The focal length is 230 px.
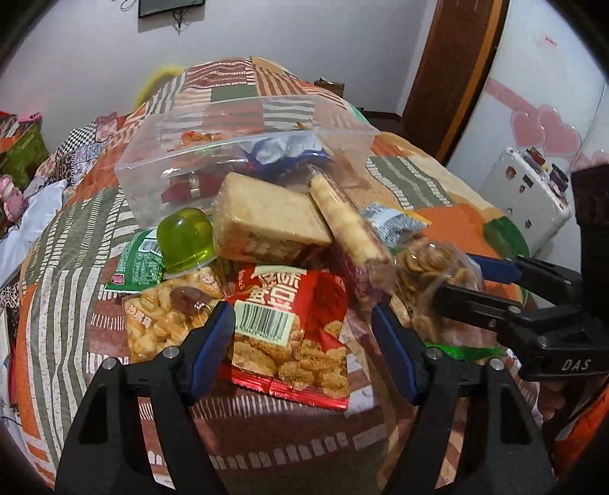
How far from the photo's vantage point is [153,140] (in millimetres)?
240

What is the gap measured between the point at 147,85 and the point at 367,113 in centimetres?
190.9

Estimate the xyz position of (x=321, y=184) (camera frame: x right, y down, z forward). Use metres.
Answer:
(0.012, -0.047, 0.175)

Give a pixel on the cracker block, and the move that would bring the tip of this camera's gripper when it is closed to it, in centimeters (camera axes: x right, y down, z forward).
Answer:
(266, 221), offset (-2.3, -5.0, 0.8)

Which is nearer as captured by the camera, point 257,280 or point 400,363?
point 400,363

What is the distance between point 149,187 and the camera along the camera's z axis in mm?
166

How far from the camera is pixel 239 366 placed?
0.338 feet

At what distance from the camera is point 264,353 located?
0.345 ft

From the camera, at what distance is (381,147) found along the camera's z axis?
35.5cm

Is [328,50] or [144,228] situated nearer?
[144,228]

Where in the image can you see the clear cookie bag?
(430,274)

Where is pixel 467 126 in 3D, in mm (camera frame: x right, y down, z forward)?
(940, -696, 986)

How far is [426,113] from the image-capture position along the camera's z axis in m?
1.718

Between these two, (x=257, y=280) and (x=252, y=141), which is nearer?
(x=257, y=280)

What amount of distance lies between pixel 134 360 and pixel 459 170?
5.105 feet

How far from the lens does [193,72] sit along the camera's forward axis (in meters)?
0.480

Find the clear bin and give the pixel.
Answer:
(243, 152)

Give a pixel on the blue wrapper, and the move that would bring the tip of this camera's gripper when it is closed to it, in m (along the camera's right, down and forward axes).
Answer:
(289, 146), offset (-0.015, -0.125, 0.068)

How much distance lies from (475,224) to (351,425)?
0.287m

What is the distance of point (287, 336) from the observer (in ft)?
0.352

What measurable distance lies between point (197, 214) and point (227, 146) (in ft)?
0.209
